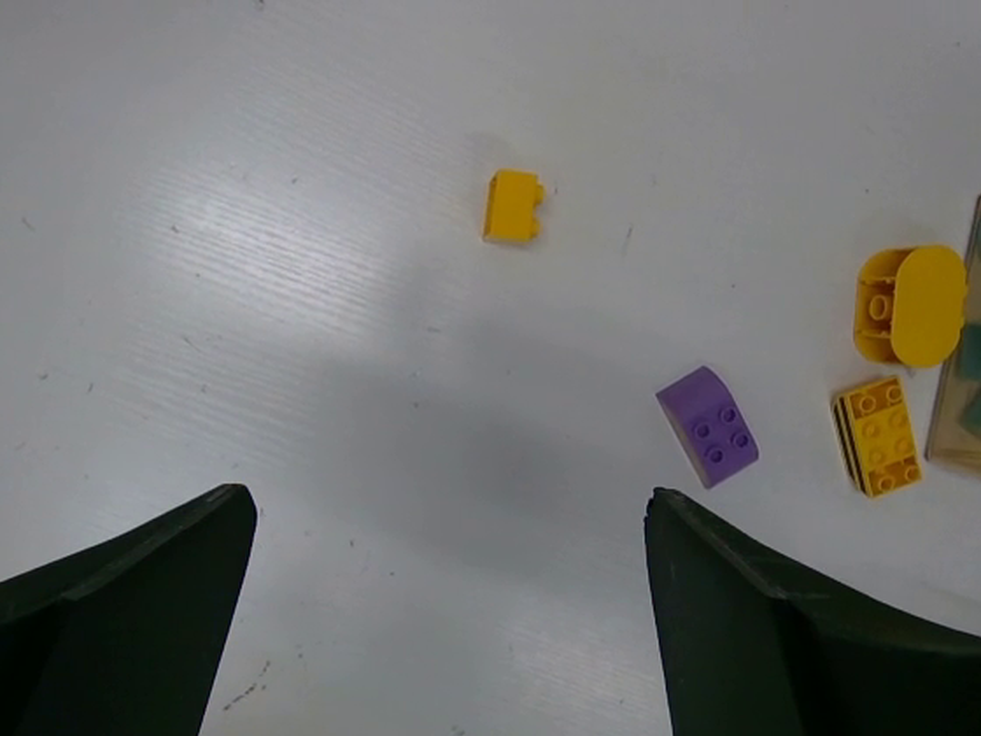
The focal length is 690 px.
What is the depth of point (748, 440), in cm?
36.5
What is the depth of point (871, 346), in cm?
38.0
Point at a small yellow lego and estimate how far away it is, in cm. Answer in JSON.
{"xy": [911, 290], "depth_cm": 34.9}
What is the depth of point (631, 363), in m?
0.373
